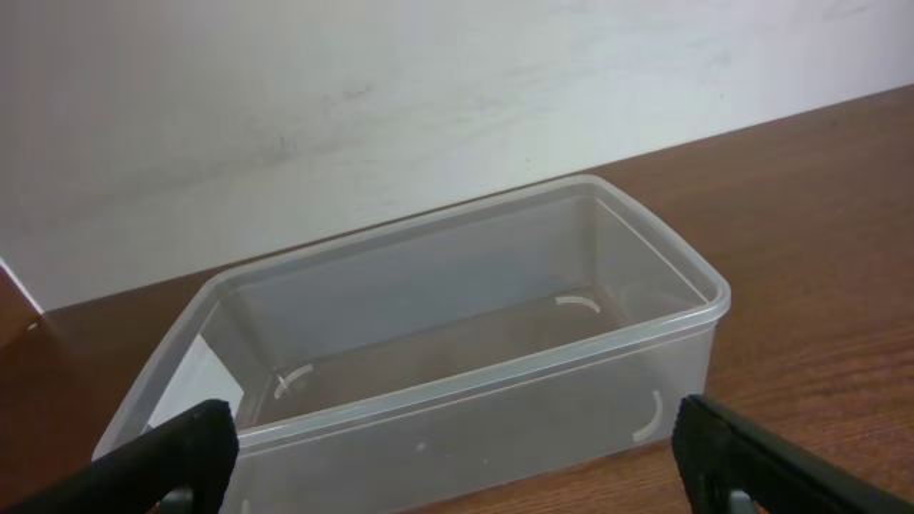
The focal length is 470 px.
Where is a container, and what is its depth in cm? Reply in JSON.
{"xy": [459, 350], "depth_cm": 37.4}
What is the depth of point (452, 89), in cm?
56.3
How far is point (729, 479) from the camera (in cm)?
7.8
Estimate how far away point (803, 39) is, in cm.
58.1
